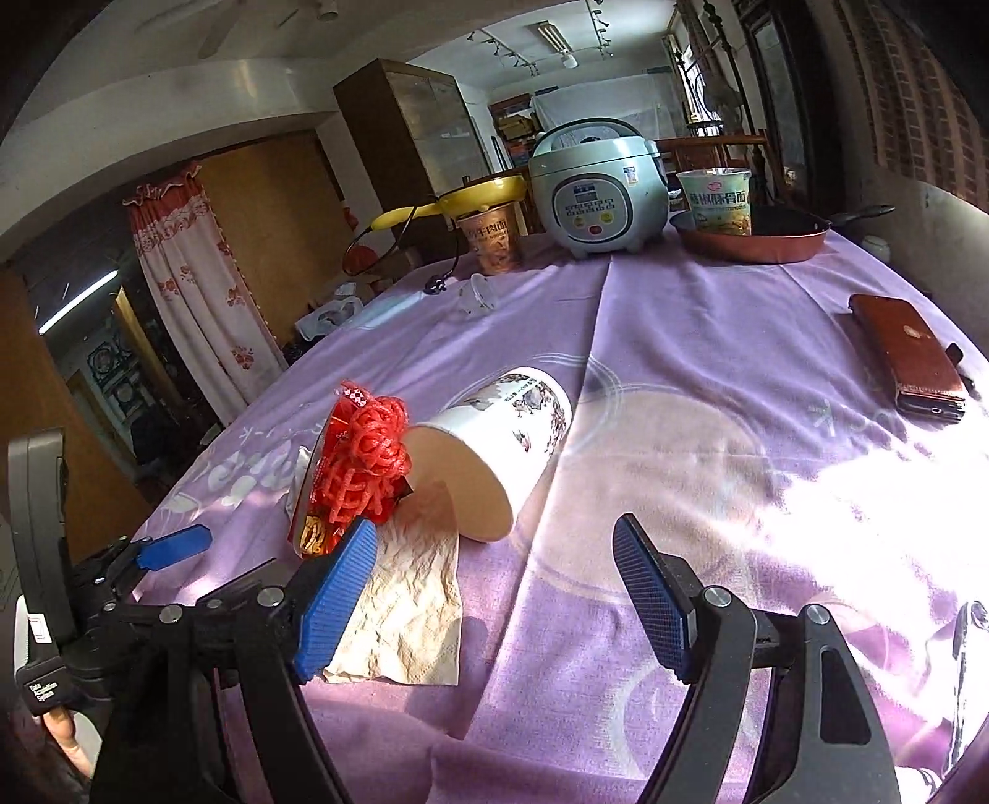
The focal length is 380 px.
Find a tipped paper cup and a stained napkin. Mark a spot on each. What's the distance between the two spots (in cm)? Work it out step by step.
Tipped paper cup: pixel (495, 446), depth: about 16.4 cm
Stained napkin: pixel (408, 613), depth: about 16.8 cm
Gap across the image: about 9.4 cm
Depth gap = 16.8 - 16.4 = 0.4 cm
Distance = sqrt(gap across the image^2 + depth gap^2) = sqrt(9.4^2 + 0.4^2) = 9.4 cm
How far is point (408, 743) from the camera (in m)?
0.094
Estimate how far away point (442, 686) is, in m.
0.135
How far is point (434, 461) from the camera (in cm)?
18.1
